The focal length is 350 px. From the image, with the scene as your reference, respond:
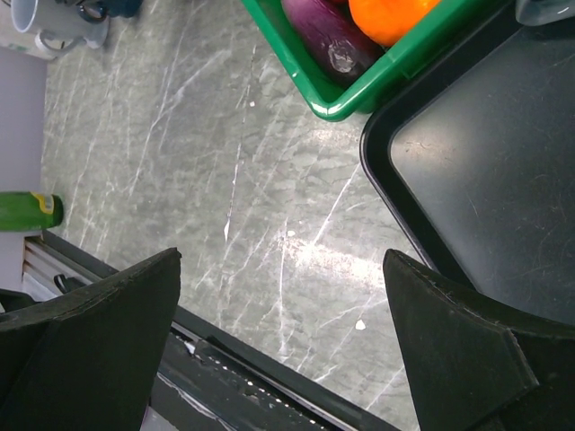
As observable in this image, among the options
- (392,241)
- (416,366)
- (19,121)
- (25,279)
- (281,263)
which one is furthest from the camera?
(25,279)

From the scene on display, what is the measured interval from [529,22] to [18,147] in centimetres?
79.5

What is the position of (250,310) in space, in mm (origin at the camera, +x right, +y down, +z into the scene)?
(-48, 104, 381)

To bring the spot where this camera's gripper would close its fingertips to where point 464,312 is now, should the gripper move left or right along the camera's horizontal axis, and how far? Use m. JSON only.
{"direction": "right", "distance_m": 0.044}

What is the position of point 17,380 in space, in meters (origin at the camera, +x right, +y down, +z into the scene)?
(-0.050, 0.030, 0.063)

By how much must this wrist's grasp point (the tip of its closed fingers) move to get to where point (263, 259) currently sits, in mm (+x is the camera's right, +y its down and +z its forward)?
(-27, 29, 219)

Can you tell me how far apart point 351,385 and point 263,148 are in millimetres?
242

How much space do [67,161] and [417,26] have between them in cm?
61.3

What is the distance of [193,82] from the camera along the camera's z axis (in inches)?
16.60

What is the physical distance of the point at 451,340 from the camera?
3.33 inches

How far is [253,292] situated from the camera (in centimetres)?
37.8

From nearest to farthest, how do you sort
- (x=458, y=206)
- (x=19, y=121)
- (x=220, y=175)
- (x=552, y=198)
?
1. (x=552, y=198)
2. (x=458, y=206)
3. (x=220, y=175)
4. (x=19, y=121)

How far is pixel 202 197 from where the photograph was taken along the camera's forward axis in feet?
1.37

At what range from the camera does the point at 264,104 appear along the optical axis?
0.36 meters

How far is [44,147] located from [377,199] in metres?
0.66

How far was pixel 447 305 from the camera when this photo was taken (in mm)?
86

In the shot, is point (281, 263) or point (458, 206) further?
point (281, 263)

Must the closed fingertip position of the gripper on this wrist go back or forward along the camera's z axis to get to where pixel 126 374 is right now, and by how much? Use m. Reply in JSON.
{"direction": "back", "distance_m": 0.048}

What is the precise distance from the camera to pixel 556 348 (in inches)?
1.98

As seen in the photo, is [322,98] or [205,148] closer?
[322,98]

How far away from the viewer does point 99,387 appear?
0.288 ft

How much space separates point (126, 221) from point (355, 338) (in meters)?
0.37

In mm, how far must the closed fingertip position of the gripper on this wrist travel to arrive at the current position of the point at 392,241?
167

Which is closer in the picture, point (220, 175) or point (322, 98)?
point (322, 98)

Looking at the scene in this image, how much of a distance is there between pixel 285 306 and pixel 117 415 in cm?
26.4

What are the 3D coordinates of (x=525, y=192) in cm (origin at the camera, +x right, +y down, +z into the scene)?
(15.8, -1.4, 23.9)

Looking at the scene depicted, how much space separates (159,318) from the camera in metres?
0.12
